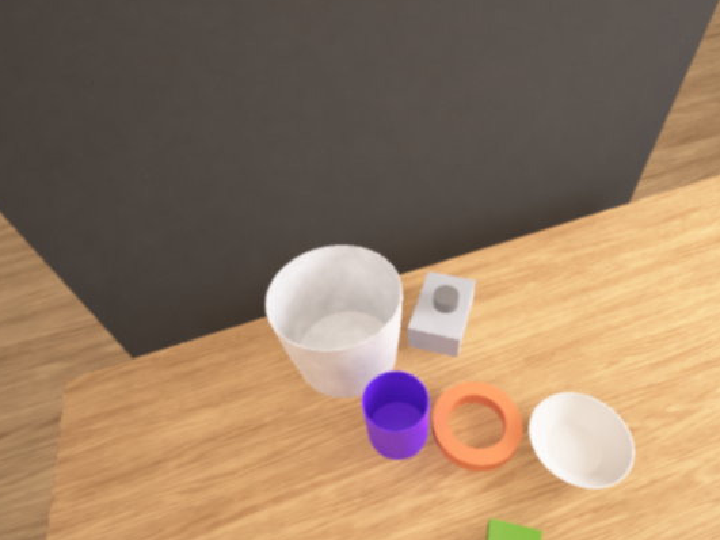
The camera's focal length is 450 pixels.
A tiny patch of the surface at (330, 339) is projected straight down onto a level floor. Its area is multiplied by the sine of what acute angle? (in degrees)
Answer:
90
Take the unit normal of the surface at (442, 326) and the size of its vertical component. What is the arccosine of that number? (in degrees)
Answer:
0
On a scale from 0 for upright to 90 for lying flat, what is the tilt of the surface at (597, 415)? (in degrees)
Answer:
37
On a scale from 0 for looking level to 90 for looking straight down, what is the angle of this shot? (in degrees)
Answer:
46
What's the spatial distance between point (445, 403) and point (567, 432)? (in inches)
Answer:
6
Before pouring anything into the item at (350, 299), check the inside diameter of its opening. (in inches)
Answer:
7
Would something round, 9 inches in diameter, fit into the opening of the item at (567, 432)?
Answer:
No
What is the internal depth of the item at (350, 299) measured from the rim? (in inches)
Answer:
5
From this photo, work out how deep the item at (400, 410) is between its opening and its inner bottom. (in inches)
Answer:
3
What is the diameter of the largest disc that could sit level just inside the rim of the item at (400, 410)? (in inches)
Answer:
3
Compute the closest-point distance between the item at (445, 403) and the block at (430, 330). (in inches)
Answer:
2
